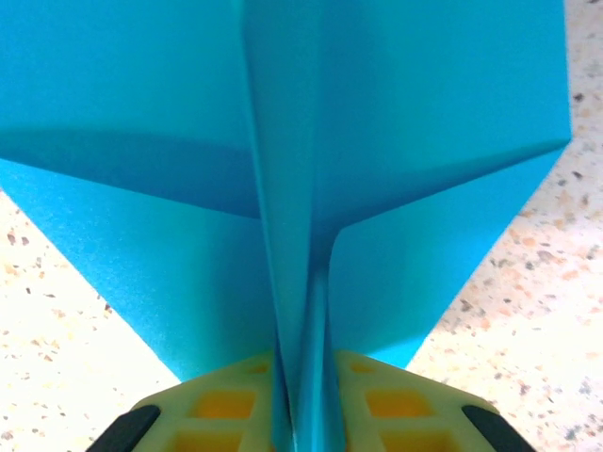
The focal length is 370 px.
- What's the z-distance of the spot at x=425, y=269 from the camera (cm)? Number only.
= 9.1
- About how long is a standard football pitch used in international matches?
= It is usually about 100 to 110 metres long.
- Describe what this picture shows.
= A piece of blue folded paper is seen up close between two gripper fingers, above a pale speckled surface.
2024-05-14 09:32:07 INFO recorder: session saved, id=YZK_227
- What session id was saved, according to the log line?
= YZK_227
- How far apart, point to point, are the spot at x=112, y=20 and the wings at x=424, y=141 (cm)? Number only.
= 7.0
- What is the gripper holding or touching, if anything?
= The gripper's fingers are on either side of the central fold of a piece of blue paper.
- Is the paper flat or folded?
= It is folded.
